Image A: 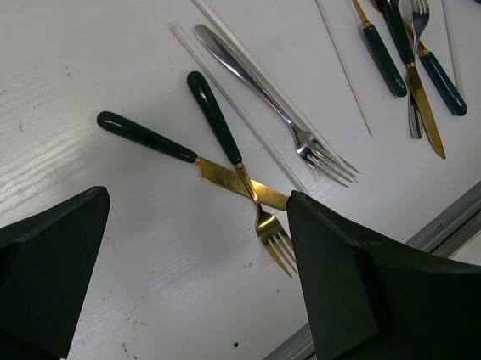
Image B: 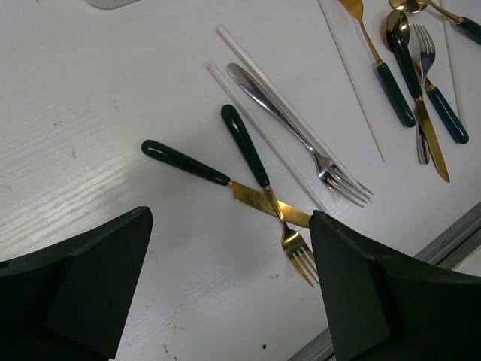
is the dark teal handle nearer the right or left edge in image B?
Left.

